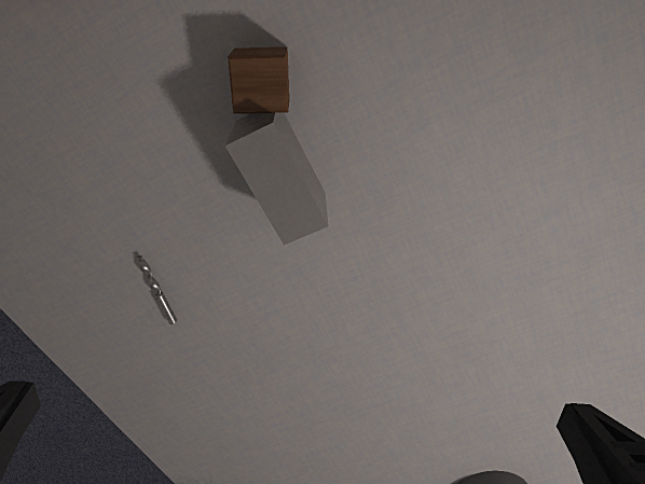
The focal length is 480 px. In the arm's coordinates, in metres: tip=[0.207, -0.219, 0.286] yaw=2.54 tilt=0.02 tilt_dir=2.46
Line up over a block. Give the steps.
Block: pixel (278, 175)
Where the gripper would land: (302, 89)
Offset right in the picture ≈ -0.013 m
Offset up in the picture ≈ -0.042 m
Picture right, in the arm's axes = (cos(yaw), sin(yaw)) = (cos(2.54), sin(2.54)) = (-0.824, 0.566)
Picture up, in the arm's axes = (-sin(yaw), cos(yaw)) = (-0.566, -0.824)
Move = offset right · picture right + offset up · picture up = -0.013 · (-0.824, 0.566) + (-0.042) · (-0.566, -0.824) = (0.034, 0.027) m
Target = tip + move = (0.207, -0.219) + (0.034, 0.027) = (0.241, -0.192) m
Distance to move = √(0.034² + 0.027²) = 0.043 m
Lined up before moving (within 0.02 m)? 0.043 ≥ 0.02, so no
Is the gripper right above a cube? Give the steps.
Cube: pixel (259, 80)
Where the gripper would land: (302, 89)
Offset right in the picture ≈ -0.026 m
Offset up in the picture ≈ 0.013 m
Picture right, in the arm's axes = (cos(yaw), sin(yaw)) = (cos(2.54), sin(2.54)) = (-0.824, 0.566)
Picture up, in the arm's axes = (-sin(yaw), cos(yaw)) = (-0.566, -0.824)
Move = offset right · picture right + offset up · picture up = -0.026 · (-0.824, 0.566) + 0.013 · (-0.566, -0.824) = (0.014, -0.025) m
Target = tip + move = (0.207, -0.219) + (0.014, -0.025) = (0.221, -0.244) m
Distance to move = √(0.014² + (-0.025)²) = 0.029 m
Lined up (within 0.02 m)? 0.029 ≥ 0.02, so no
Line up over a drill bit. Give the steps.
Drill bit: pixel (158, 290)
Where the gripper would land: (302, 89)
Offset right in the picture ≈ -0.116 m
Offset up in the picture ≈ -0.168 m
Picture right, in the arm's axes = (cos(yaw), sin(yaw)) = (cos(2.54), sin(2.54)) = (-0.824, 0.566)
Picture up, in the arm's axes = (-sin(yaw), cos(yaw)) = (-0.566, -0.824)
Move = offset right · picture right + offset up · picture up = -0.116 · (-0.824, 0.566) + (-0.168) · (-0.566, -0.824) = (0.191, 0.073) m
Target = tip + move = (0.207, -0.219) + (0.191, 0.073) = (0.398, -0.146) m
Distance to move = √(0.191² + 0.073²) = 0.204 m
Lined up before moving (within 0.02 m)? 0.204 ≥ 0.02, so no
